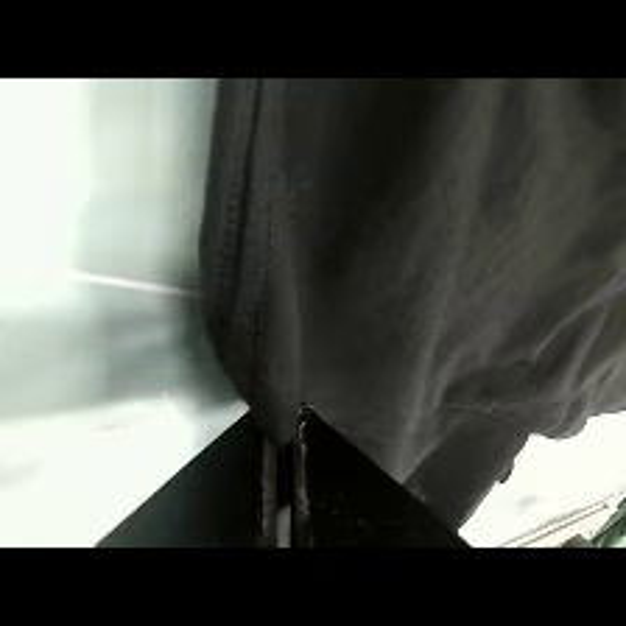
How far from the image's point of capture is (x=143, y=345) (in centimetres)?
14.1

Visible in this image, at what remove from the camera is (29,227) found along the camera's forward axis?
0.112 meters

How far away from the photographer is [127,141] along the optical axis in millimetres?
113

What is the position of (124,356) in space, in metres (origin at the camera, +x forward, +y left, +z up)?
(0.140, 0.035, -0.007)

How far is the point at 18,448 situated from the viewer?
139 mm

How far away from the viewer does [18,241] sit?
112 mm

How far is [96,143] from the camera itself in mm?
110

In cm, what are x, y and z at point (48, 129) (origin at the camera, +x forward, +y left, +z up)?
(10.4, 3.8, 3.0)

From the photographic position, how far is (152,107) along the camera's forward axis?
4.41 inches

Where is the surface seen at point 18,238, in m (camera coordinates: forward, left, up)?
(0.112, 0.046, 0.014)

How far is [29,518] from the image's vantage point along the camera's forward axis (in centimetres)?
15.4

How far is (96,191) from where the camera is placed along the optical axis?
0.378 ft
